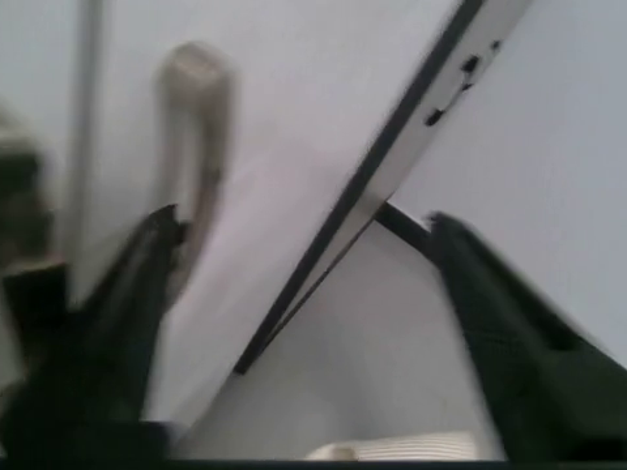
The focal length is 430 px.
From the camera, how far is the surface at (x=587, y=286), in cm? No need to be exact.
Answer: 110 centimeters.
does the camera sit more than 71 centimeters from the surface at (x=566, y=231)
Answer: Yes.
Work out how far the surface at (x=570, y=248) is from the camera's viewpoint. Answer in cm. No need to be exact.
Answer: 107 centimeters.
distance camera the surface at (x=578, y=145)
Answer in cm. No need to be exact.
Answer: 98 centimeters.
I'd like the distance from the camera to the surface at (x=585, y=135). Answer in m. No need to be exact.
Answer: 0.97 meters.
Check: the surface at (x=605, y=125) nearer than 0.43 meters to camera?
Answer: No.
